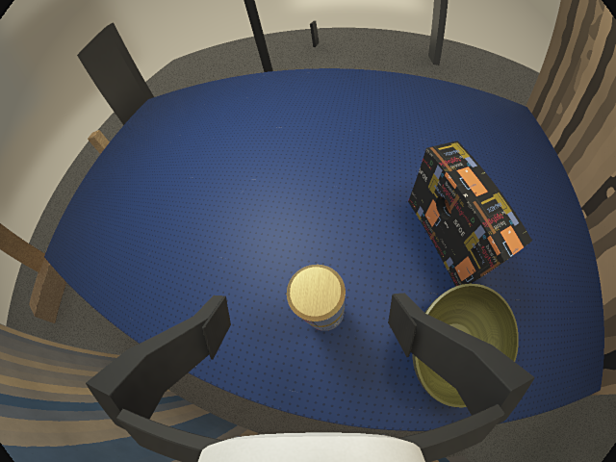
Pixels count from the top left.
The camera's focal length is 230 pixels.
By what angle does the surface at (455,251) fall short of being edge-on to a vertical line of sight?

0 degrees

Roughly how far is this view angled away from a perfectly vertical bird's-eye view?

29 degrees

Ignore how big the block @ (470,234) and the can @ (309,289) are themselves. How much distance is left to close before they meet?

17.3 centimetres

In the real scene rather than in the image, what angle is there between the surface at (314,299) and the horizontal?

0 degrees

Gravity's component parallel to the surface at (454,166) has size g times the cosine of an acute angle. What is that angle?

90 degrees

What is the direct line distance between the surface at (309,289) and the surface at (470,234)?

20.7 centimetres

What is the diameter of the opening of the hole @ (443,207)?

3.4 centimetres

